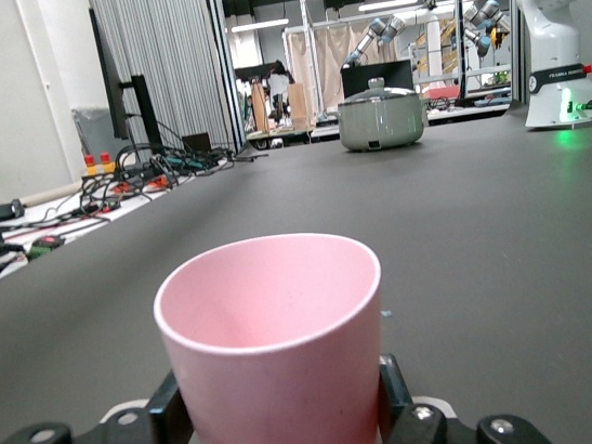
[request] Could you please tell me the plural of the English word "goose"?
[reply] Geese
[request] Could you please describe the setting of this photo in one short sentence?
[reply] It looks like a robotics lab with a dark grey tabletop, robot arms and tangled cables.
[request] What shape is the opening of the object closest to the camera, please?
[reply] Round
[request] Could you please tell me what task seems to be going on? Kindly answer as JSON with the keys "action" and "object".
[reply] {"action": "holding", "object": "cup"}
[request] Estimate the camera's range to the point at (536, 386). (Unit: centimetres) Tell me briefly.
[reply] The depth is 18.1 cm.
